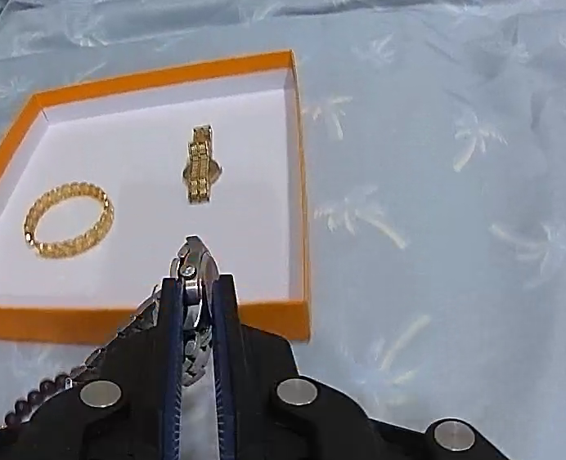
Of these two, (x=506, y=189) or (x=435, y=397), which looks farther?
(x=506, y=189)

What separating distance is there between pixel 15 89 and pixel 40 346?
30.4 centimetres

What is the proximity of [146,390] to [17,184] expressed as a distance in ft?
0.976

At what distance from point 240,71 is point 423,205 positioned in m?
0.165

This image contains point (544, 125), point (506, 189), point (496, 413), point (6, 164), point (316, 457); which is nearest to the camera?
point (316, 457)

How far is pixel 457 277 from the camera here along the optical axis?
23.2 cm

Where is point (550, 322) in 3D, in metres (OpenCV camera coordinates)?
(0.123, 0.044, 0.205)

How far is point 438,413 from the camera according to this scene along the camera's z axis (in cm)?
18.9

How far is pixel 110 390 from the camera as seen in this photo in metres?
0.078

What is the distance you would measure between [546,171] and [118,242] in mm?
248

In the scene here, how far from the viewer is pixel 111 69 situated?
421mm

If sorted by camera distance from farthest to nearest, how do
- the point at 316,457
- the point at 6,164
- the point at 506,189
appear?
the point at 6,164
the point at 506,189
the point at 316,457

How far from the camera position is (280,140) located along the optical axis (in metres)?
0.317

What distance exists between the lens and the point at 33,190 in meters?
0.317

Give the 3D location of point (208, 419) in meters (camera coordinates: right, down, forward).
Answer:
(-0.028, 0.080, 0.200)

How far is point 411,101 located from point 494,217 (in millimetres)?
112

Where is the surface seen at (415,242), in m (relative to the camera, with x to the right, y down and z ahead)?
(0.067, 0.007, 0.249)

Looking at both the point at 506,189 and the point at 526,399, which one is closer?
the point at 526,399

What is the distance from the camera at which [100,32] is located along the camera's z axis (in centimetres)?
46.6

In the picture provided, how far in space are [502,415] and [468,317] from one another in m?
0.050

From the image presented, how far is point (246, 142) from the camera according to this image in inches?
12.57

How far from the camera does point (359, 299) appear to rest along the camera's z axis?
0.763 feet

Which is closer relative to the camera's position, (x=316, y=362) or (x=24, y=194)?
(x=316, y=362)
